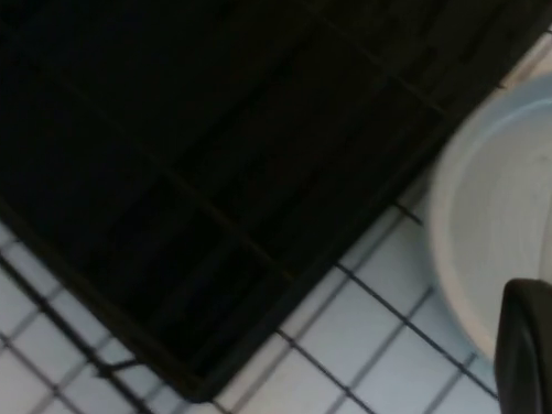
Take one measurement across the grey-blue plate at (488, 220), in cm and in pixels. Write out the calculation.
True size ≈ 14.2 cm
Opposite edges: (454, 317), (536, 77)
Size in pixels = √((536 − 454)² + (317 − 77)²) = 254 px
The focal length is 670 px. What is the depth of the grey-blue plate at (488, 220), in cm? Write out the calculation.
Distance = focal length × true size / size in pixels = 670 × 14.2 / 254 = 37.5 cm
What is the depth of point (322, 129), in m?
0.392
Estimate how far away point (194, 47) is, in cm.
40.9
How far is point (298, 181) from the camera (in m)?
0.384
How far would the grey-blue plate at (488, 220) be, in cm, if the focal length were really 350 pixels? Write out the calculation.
Distance = focal length × true size / size in pixels = 350 × 14.2 / 254 = 19.6 cm
